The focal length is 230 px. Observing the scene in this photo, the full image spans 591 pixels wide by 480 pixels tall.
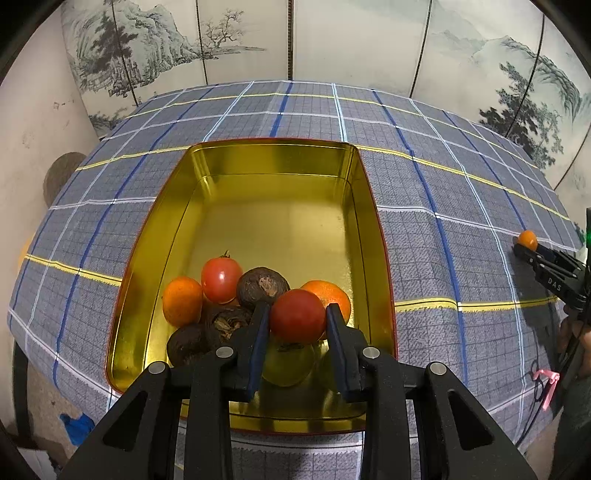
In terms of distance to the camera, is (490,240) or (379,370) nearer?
(379,370)

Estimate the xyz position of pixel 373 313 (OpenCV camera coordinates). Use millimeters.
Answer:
(55, 44, 148)

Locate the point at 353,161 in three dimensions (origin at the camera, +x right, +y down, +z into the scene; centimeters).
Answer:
(5.7, -8.8, 20.8)

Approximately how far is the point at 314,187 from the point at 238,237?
0.319ft

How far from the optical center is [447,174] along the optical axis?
26.9 cm

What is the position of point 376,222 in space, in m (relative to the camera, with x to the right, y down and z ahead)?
(0.057, -0.020, 0.153)

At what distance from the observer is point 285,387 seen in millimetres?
135

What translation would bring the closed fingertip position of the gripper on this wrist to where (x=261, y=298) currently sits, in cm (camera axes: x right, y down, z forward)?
(-2.2, -0.4, 0.9)

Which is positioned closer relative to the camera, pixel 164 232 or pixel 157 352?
pixel 157 352

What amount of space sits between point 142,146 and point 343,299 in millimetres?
402

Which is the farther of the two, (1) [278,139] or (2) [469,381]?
(1) [278,139]

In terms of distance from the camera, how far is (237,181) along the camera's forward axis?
23.8cm

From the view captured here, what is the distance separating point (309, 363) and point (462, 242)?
0.210m

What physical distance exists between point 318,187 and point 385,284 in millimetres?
139

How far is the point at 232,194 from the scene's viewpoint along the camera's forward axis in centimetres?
22.8

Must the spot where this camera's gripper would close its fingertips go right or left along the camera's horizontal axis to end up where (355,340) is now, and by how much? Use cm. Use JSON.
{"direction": "right", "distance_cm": 2.4}

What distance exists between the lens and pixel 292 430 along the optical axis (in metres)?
0.088

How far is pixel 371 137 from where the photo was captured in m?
0.304

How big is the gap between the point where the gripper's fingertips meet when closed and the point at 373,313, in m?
0.059

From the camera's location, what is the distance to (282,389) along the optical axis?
0.134m

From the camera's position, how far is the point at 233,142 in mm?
207

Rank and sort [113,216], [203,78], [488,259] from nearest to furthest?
[488,259], [113,216], [203,78]

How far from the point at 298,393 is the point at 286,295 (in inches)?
3.09

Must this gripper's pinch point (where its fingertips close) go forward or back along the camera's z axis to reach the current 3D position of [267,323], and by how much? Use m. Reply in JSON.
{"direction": "back", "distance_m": 0.028}

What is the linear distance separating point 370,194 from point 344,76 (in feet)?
2.656

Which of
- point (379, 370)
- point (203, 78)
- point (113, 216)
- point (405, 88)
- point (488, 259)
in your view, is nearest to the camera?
point (379, 370)

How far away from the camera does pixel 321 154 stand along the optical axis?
0.219 metres
